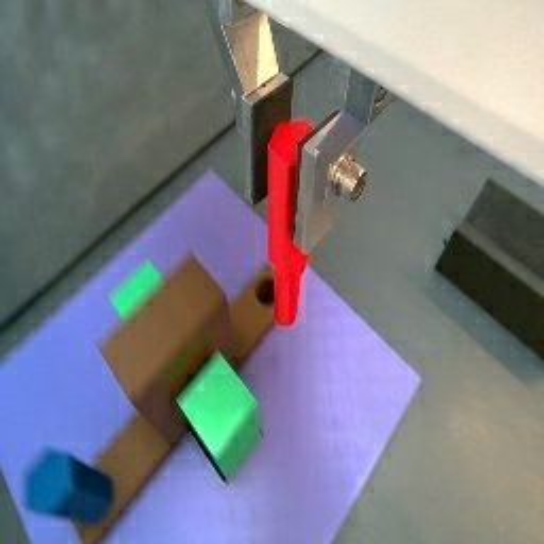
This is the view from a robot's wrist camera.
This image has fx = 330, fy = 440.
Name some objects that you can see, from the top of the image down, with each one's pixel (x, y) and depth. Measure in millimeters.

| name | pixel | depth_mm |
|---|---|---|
| black block | [496, 256] | 283 |
| green block | [145, 281] | 208 |
| brown block | [177, 330] | 165 |
| purple square board | [332, 396] | 230 |
| green block | [219, 409] | 174 |
| brown block | [134, 455] | 207 |

